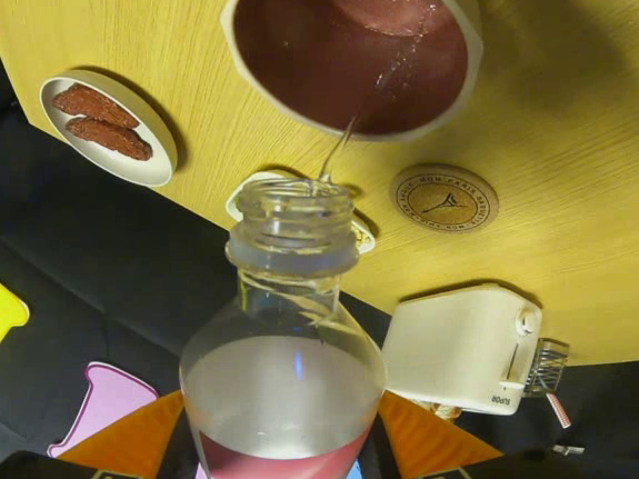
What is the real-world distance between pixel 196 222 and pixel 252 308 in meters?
0.595

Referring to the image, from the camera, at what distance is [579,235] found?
272 mm

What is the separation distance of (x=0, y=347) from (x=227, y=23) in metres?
0.746

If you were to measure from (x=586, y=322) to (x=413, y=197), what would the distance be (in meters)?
0.381

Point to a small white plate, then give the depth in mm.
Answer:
(109, 127), 352 mm

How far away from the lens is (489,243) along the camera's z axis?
1.118 feet

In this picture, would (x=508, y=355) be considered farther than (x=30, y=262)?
No

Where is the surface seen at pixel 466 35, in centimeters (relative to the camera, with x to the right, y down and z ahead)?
(3.6, -5.4, 6.7)

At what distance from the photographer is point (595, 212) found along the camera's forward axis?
0.238m

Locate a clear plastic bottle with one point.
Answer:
[282, 385]

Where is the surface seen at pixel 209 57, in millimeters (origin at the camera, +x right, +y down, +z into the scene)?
(-83, -165, 243)

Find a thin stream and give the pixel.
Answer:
(341, 147)

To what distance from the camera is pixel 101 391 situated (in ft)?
1.658

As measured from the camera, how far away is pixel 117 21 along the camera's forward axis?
8.49 inches

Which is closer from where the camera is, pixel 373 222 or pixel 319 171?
pixel 319 171

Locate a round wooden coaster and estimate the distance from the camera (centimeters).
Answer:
[443, 199], 29.3 centimeters

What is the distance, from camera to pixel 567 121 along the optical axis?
0.177m

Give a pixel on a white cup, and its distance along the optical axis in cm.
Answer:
(356,40), 15.4 cm

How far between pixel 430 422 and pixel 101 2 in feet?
1.229

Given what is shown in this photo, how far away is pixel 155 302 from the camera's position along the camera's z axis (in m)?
0.583

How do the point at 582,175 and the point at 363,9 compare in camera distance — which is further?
the point at 582,175

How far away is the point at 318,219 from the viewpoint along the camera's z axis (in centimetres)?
8.8
